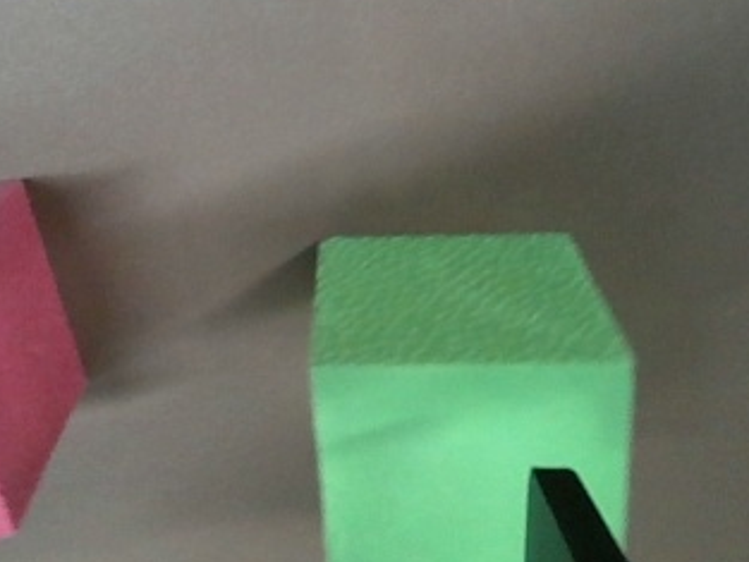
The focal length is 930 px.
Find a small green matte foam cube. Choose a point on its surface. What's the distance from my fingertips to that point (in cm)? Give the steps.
Where the fingertips would meet: pixel (255, 516), depth ≈ 16.4 cm
Small green matte foam cube: pixel (475, 364), depth ≈ 17.4 cm
Ahead = object depth - fingertip depth = 17.4 - 16.4 = 1.0 cm
Right of the fingertips ≈ 4.1 cm
Down from the fingertips ≈ -2.5 cm
Distance = sqrt(ahead^2 + right^2 + down^2) = sqrt(1.0^2 + 4.1^2 + (-2.5)^2) = 4.9 cm
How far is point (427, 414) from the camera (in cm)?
17.7
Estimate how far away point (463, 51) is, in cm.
21.3
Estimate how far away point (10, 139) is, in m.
0.223
